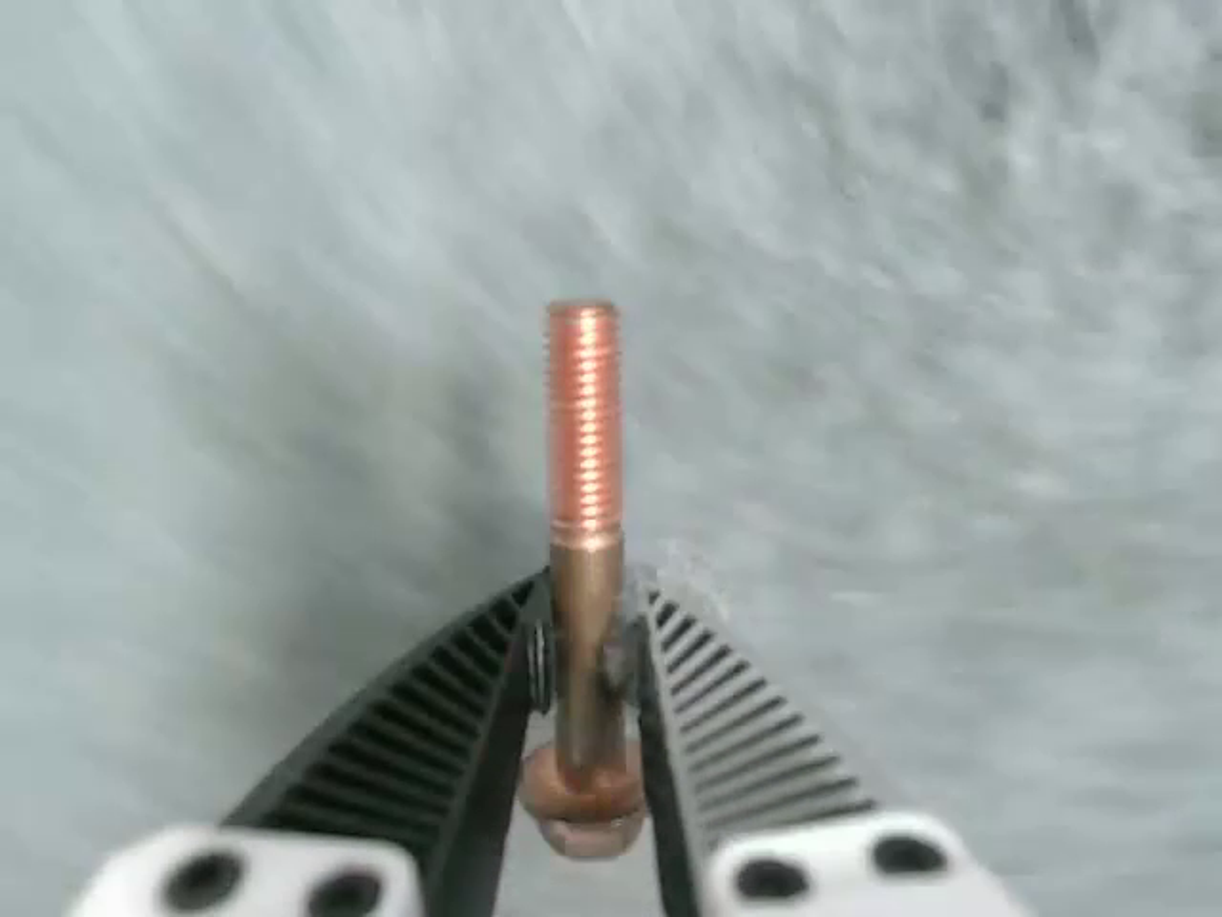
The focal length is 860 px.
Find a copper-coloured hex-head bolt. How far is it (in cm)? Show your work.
Pixel: (583, 793)
Endpoints: (583, 300), (583, 854)
Span in pixels = 854 − 300 = 554 px
Real span ≈ 8.1 cm
Distance = focal length × real span / span in pixels = 860 × 8.1 / 554 = 12.6 cm
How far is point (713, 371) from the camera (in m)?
0.169
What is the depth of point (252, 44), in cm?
19.7
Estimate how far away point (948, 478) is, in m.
0.155
